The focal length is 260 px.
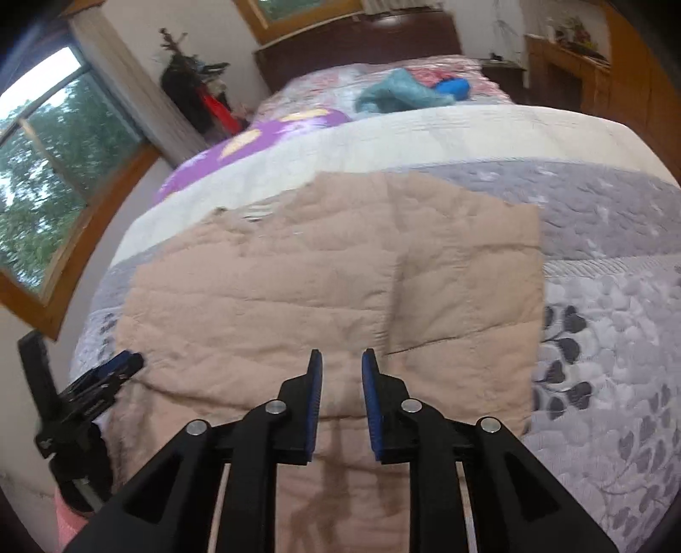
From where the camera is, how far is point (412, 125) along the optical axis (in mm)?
333

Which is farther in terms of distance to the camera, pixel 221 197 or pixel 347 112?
pixel 347 112

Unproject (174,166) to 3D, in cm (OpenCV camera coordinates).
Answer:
(-125.8, -92.2, 150.3)

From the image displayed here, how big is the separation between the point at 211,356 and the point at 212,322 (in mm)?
36

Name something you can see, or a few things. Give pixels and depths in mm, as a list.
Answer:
- crumpled teal cloth (396, 96): 863 mm

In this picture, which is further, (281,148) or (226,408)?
(281,148)

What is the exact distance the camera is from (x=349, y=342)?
0.170 metres

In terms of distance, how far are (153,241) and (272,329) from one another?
0.490 m

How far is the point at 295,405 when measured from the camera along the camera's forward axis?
82 millimetres

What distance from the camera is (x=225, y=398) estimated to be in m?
0.182

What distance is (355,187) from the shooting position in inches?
9.95

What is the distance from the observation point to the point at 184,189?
1.885 ft

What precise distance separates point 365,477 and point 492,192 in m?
0.279

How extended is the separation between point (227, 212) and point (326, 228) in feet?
0.571

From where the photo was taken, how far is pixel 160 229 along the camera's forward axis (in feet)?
1.641

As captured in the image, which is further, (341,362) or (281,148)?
(281,148)

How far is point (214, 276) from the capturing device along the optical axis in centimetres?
26.7

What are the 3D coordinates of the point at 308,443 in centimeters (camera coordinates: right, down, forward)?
(-1.0, 4.6, 6.7)
